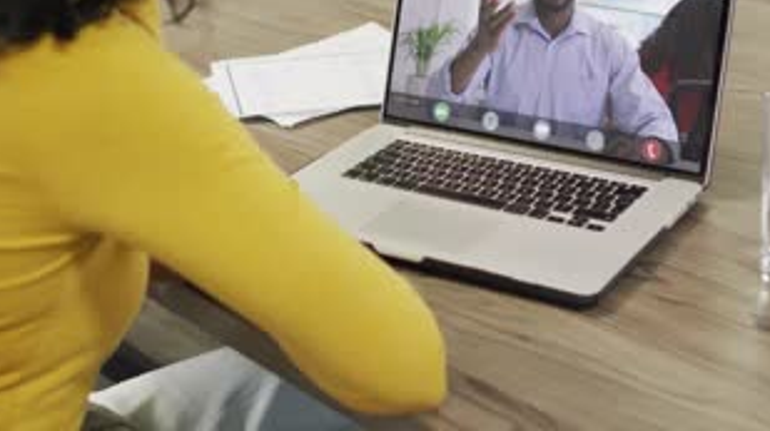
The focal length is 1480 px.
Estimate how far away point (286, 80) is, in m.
1.60
